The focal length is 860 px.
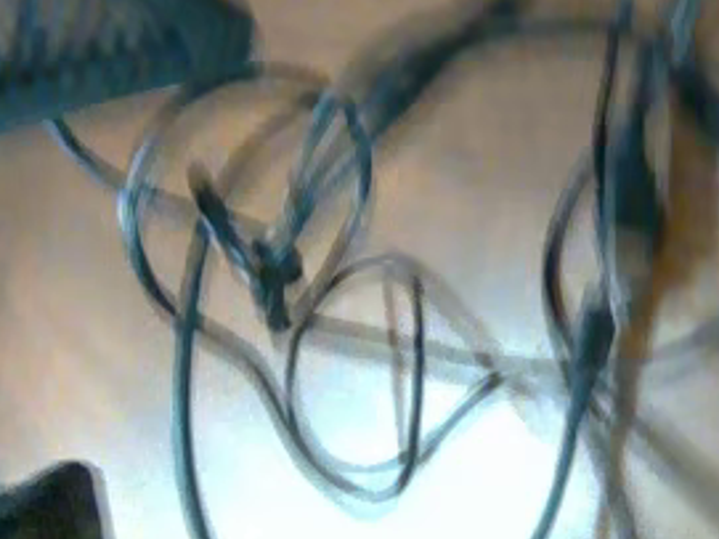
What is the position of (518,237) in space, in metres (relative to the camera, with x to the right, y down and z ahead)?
(0.055, -0.011, 0.290)

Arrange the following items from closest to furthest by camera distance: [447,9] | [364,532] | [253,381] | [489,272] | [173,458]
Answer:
[489,272]
[447,9]
[364,532]
[253,381]
[173,458]

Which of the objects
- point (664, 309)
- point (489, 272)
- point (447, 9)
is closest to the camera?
point (664, 309)

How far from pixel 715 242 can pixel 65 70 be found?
0.17 meters

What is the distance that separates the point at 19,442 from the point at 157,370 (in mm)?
268

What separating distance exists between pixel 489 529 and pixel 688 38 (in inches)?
6.84

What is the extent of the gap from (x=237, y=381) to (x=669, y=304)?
0.853 ft

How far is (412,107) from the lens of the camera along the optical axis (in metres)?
0.34

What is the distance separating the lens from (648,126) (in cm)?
24.7

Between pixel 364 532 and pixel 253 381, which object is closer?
pixel 364 532

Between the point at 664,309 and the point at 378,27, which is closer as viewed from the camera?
the point at 664,309

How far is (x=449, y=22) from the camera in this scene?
12.81 inches

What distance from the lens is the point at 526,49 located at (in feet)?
0.95

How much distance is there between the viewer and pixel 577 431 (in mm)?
267

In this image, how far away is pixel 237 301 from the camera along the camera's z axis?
0.45 metres

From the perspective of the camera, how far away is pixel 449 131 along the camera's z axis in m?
0.32

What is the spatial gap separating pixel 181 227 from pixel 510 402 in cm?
27.9

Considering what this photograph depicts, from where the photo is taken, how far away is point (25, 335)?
0.75 meters

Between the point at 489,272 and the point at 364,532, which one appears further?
the point at 364,532

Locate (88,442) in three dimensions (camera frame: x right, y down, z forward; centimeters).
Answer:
(-17.7, 11.3, 61.4)

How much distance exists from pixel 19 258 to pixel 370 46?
0.51 m

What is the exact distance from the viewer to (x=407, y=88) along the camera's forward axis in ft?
1.13

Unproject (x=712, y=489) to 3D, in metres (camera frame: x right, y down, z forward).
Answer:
(0.095, 0.060, 0.227)
